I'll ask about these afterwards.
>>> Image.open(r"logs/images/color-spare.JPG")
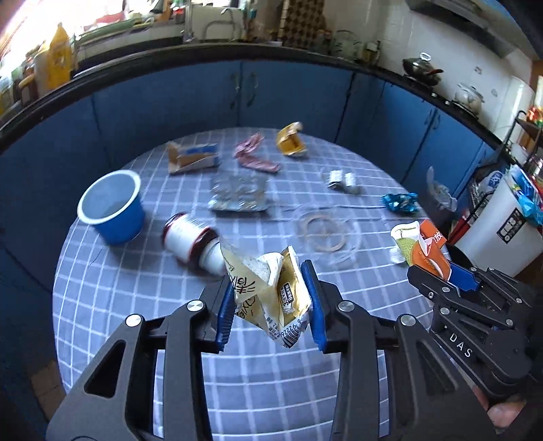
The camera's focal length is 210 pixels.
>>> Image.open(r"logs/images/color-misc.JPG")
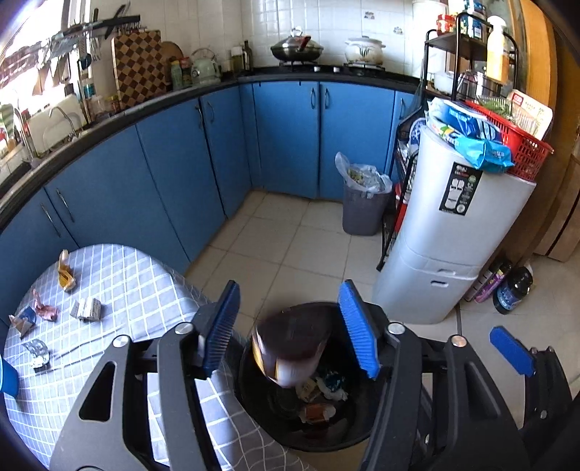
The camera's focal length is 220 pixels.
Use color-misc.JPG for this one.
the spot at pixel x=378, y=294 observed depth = 0.841 m
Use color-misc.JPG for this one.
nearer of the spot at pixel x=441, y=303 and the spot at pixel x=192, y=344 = the spot at pixel x=192, y=344
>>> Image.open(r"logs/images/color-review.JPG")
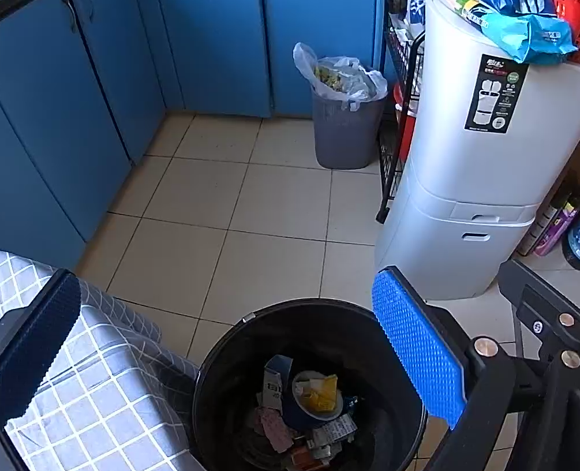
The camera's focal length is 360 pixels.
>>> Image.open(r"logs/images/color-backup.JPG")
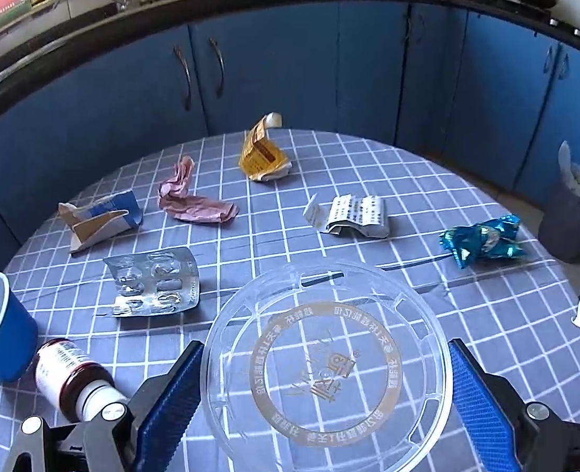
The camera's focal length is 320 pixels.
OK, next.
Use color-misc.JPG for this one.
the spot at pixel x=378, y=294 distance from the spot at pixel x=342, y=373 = 0.497 m
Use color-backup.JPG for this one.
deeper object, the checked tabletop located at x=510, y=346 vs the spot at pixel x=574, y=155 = the spot at pixel x=574, y=155
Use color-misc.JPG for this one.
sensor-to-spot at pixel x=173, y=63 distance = 0.995 m
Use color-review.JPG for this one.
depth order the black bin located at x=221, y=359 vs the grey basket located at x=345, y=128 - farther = the grey basket
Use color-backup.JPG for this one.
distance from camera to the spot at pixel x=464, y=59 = 1.035 m
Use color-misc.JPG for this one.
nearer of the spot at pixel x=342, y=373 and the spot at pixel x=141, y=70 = the spot at pixel x=342, y=373
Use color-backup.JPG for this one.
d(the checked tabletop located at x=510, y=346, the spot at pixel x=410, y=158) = 0.227 m
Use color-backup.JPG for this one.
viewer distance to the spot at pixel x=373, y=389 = 0.100 m
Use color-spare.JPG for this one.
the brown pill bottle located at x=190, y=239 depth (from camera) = 0.176 m
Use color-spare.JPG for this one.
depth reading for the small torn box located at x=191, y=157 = 0.294 m
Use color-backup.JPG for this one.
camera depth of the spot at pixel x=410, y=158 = 0.334 m
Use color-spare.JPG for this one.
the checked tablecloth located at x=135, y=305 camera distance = 0.163 m
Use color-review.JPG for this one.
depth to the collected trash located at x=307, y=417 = 0.434 m
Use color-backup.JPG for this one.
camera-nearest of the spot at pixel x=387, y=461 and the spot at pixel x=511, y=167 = the spot at pixel x=387, y=461
